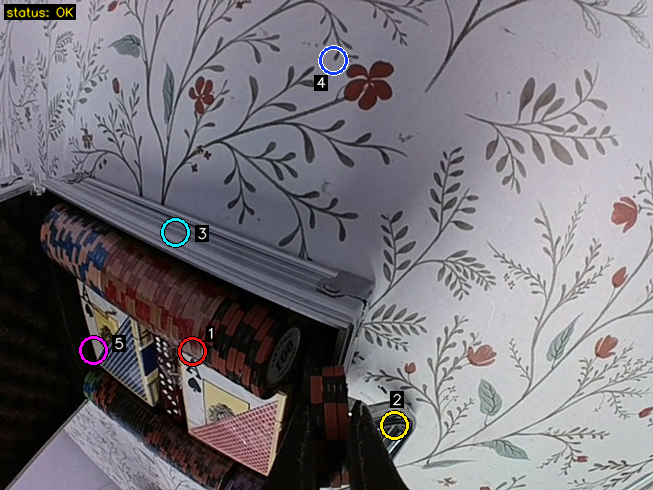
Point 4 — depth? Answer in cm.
around 11.5cm
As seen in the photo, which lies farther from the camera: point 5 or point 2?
point 5
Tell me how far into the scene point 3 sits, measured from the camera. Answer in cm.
around 14.3cm
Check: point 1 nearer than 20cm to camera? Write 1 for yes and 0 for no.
1
